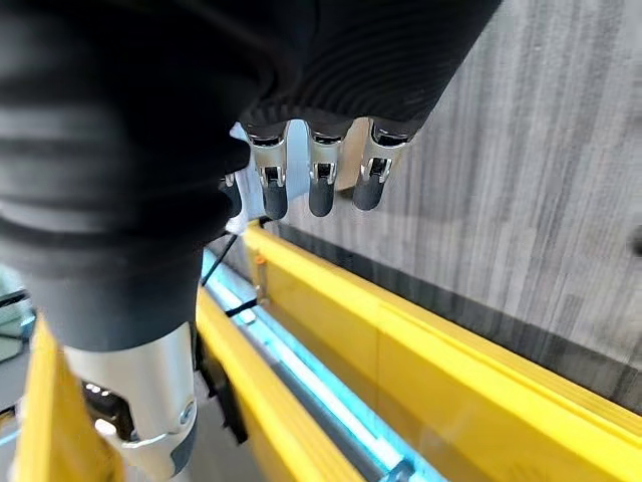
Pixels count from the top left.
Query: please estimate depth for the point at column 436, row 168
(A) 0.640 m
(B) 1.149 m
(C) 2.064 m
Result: A
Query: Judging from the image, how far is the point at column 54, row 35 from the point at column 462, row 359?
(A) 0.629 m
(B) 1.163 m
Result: A
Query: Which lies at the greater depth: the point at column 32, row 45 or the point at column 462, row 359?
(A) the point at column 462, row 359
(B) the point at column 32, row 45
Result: A
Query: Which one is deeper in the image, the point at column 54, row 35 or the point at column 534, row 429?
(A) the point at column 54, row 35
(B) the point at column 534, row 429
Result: B
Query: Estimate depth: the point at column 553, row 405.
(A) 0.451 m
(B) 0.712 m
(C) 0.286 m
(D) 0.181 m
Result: A
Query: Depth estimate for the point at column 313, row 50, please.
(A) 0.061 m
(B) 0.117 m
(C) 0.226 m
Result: A
